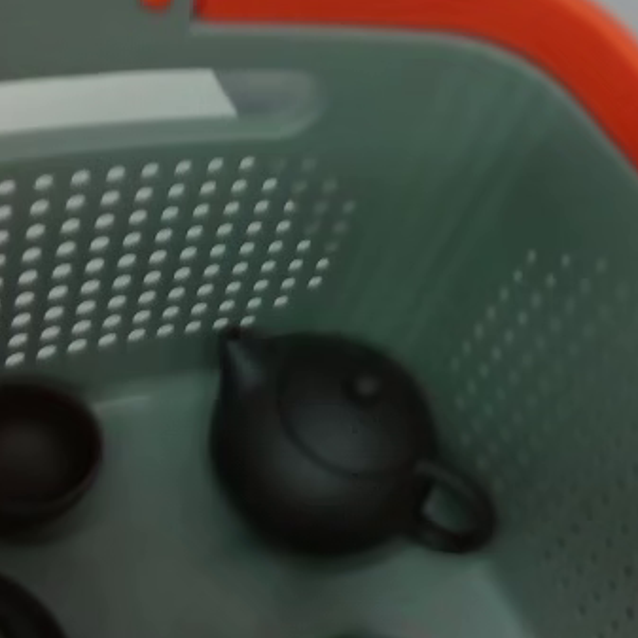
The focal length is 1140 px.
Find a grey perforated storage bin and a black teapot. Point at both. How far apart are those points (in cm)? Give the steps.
Grey perforated storage bin: at (432, 201), depth ~ 38.7 cm
Black teapot: at (322, 428), depth ~ 38.1 cm
Difference across the image ~ 8.4 cm
Depth difference = 38.7 - 38.1 = 0.6 cm
Straight-line distance = sqrt(difference across the image**2 + depth difference**2) = sqrt(8.4**2 + 0.6**2) = 8.4 cm
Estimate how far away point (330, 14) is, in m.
0.320
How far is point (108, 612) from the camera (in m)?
0.368
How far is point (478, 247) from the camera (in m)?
0.391
